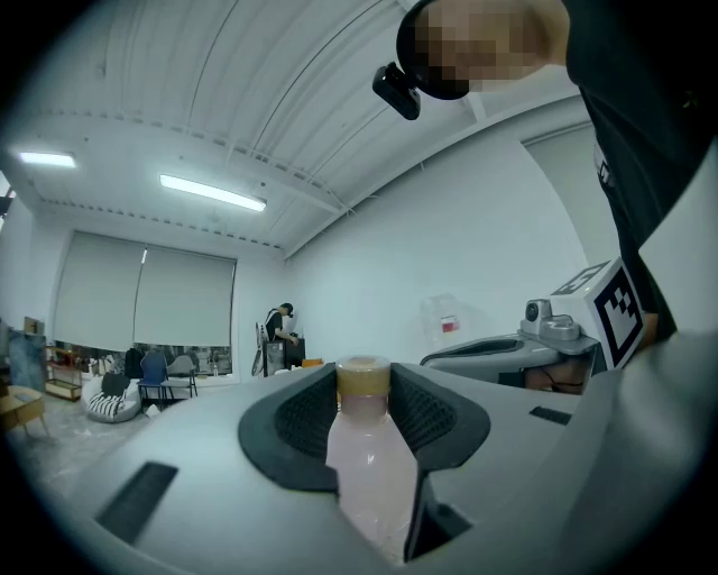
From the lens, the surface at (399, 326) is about 1.724 m away.
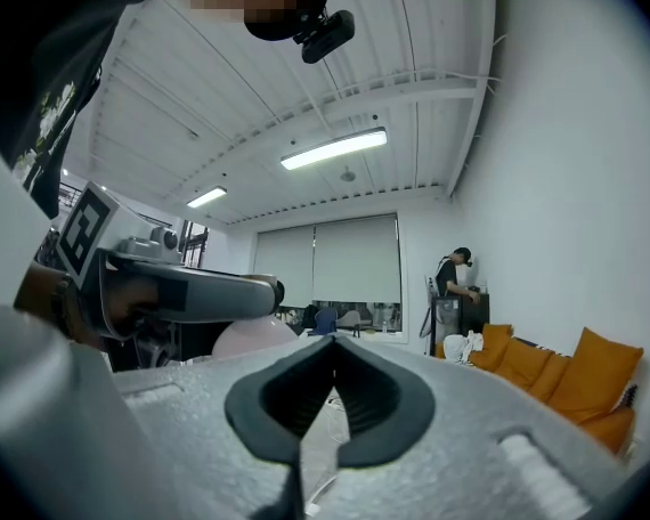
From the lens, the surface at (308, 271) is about 3.945 m away.
